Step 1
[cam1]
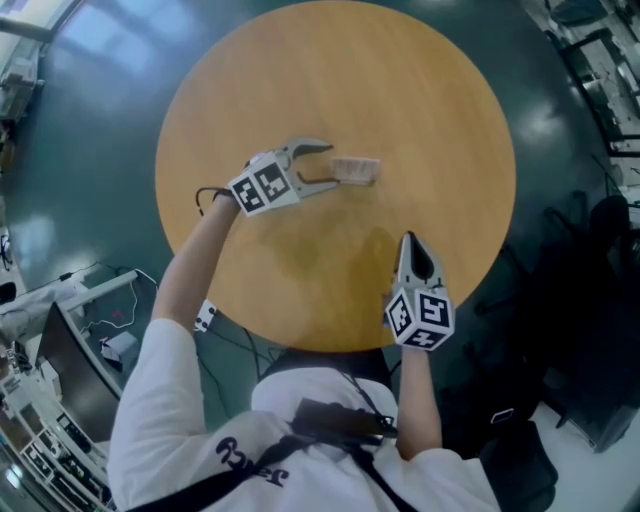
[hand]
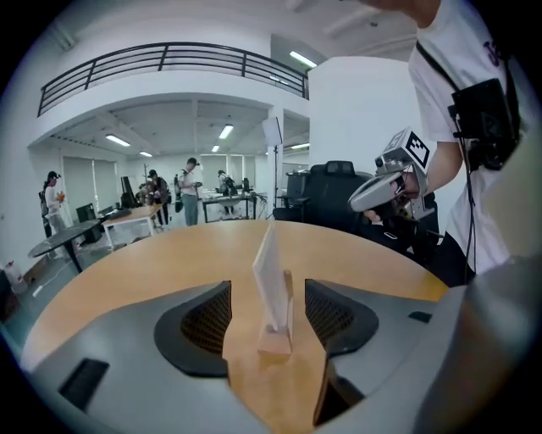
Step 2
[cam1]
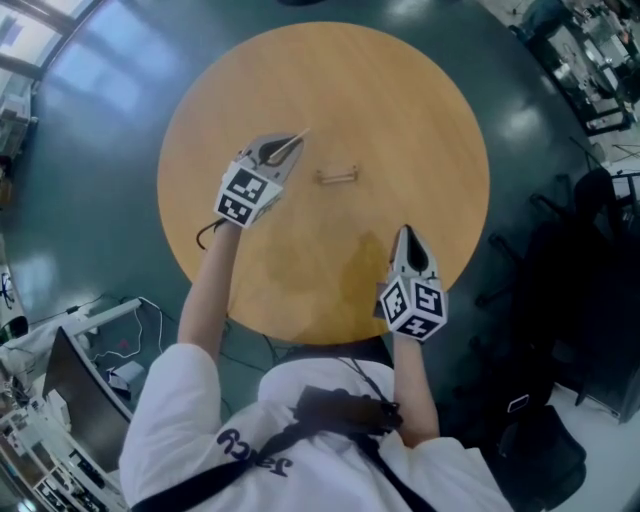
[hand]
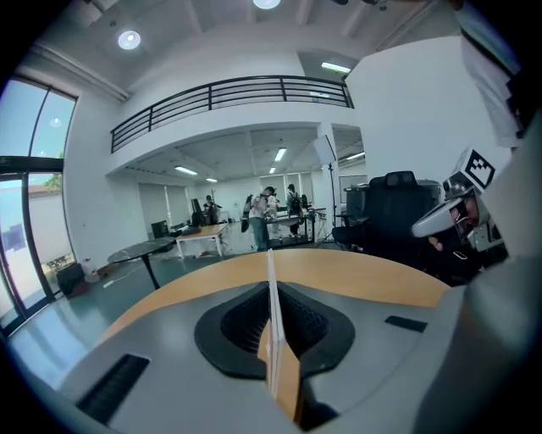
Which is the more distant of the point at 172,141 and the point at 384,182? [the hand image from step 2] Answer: The point at 172,141.
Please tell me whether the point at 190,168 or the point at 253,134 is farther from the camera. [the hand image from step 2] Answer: The point at 190,168.
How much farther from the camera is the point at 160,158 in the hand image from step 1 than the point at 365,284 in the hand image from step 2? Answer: 3.87 meters.
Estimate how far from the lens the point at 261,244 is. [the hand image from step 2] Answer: 2.66 meters.
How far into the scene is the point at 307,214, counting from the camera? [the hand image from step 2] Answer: 2.38 meters.
